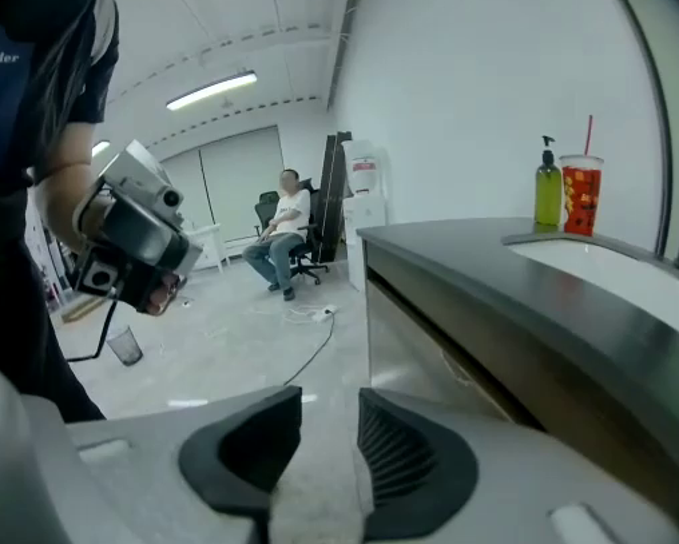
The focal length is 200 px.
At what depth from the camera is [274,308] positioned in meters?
1.69

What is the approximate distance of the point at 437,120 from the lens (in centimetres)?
79.1

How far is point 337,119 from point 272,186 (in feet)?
5.69

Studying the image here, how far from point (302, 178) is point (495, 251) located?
4.00 meters

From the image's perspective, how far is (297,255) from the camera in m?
2.04

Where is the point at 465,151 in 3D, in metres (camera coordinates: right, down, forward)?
(0.508, -0.487, 0.687)

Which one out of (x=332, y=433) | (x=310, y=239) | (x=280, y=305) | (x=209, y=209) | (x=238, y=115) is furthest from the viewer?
(x=209, y=209)

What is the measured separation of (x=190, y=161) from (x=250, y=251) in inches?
132.47

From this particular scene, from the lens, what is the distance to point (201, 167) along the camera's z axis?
3.37m

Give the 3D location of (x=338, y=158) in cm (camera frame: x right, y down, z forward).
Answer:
(0.5, -144.3, 240.0)

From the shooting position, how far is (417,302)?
0.662 ft

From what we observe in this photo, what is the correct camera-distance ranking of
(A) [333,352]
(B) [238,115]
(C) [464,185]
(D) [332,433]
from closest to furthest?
1. (D) [332,433]
2. (C) [464,185]
3. (A) [333,352]
4. (B) [238,115]

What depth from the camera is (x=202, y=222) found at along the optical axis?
12.219ft

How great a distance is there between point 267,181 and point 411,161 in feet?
10.91

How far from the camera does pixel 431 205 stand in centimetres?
103.0

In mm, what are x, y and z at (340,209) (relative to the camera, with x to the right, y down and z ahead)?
(13, -833, 2625)

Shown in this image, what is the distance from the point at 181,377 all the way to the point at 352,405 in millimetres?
1036

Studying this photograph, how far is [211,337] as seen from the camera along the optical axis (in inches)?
51.72

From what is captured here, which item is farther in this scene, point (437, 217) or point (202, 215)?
point (202, 215)

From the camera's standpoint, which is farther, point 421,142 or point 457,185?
point 421,142

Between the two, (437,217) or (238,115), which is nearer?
(437,217)

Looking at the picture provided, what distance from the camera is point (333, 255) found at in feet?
9.33

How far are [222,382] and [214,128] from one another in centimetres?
439.8
